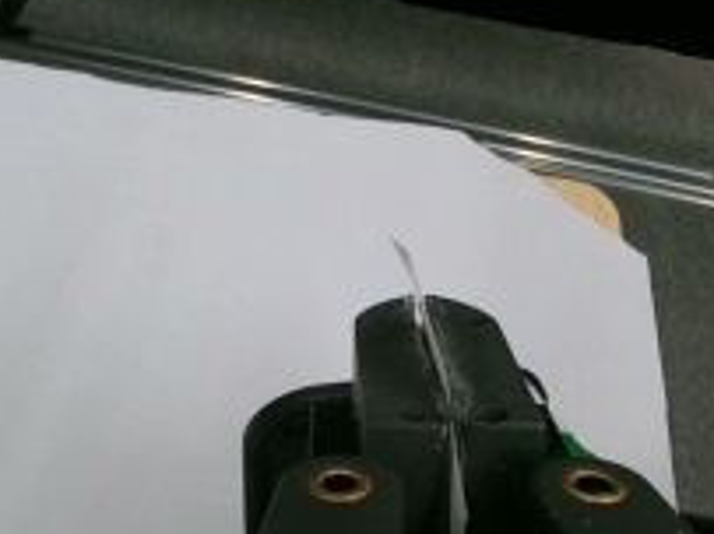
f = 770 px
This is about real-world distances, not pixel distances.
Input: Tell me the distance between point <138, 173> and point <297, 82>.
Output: 107.6 cm
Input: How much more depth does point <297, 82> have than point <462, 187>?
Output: 101.5 cm
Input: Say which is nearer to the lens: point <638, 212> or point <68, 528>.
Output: point <68, 528>
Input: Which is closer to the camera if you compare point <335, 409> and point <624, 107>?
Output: point <335, 409>
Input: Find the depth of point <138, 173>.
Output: 40.5 cm
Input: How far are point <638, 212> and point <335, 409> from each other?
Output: 127.5 cm
